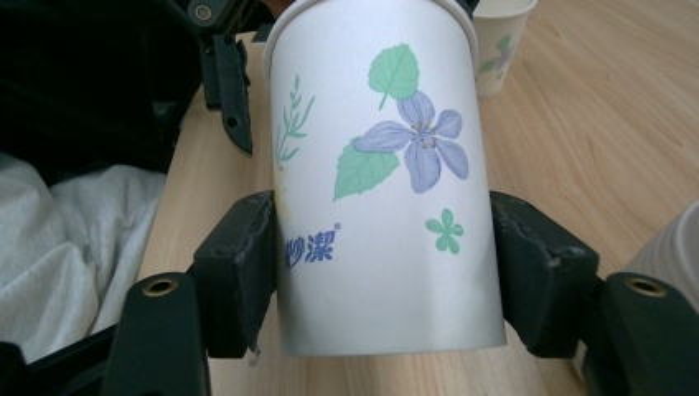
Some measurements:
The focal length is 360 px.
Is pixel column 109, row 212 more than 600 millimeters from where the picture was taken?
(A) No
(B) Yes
A
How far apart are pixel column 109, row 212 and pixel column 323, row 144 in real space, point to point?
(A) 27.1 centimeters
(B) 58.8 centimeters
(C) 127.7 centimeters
A
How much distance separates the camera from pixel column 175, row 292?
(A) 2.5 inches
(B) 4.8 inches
A
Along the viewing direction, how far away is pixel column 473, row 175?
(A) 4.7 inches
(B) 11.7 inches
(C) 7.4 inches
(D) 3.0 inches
D
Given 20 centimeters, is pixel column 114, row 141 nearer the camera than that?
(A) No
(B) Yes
A
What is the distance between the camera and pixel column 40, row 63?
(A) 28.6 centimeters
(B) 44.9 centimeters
A
